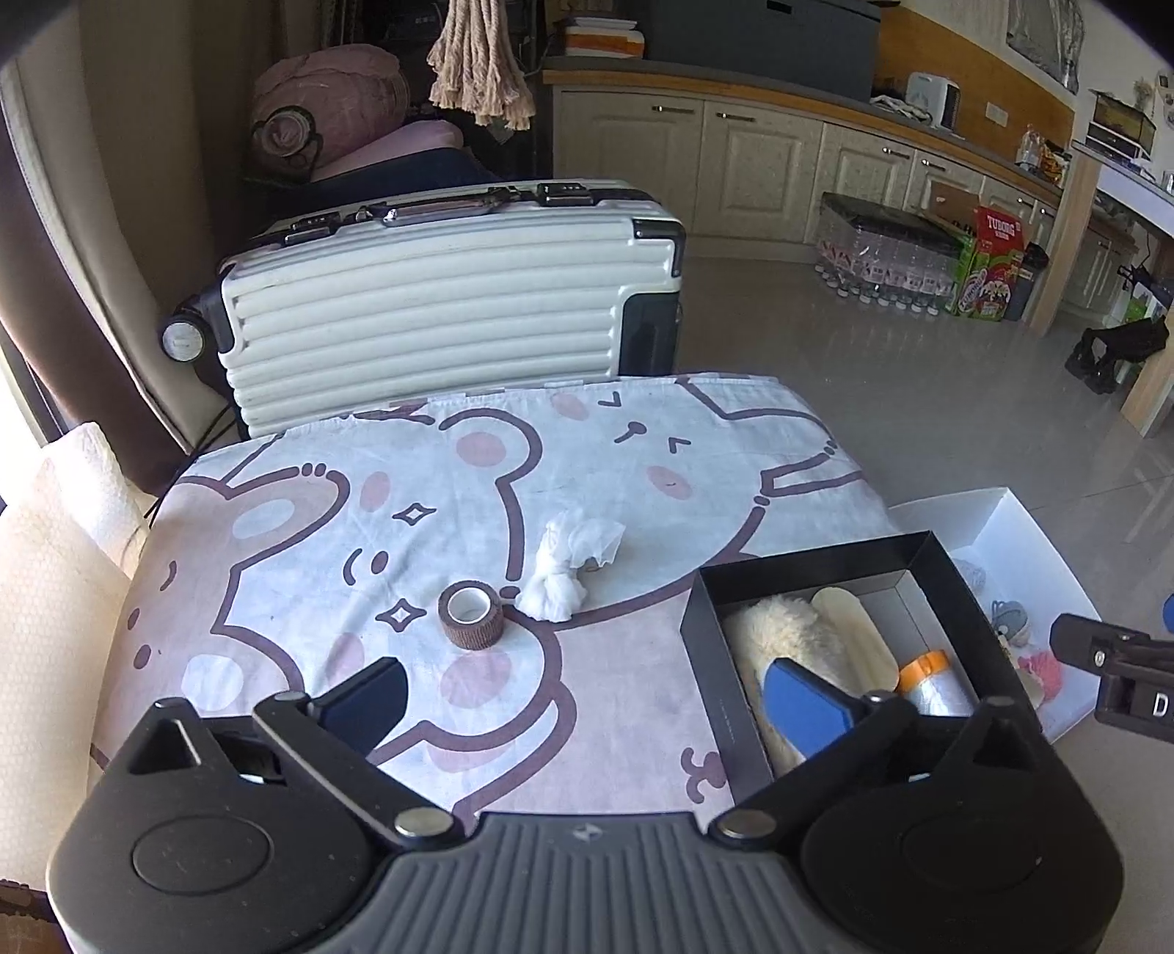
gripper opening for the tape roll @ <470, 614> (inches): 1.7
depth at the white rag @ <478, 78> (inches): 11.5
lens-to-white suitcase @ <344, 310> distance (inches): 17.8
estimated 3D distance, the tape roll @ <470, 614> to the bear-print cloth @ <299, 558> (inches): 6.7
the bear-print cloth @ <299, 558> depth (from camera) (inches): 16.5
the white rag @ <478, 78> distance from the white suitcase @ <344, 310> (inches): 9.9
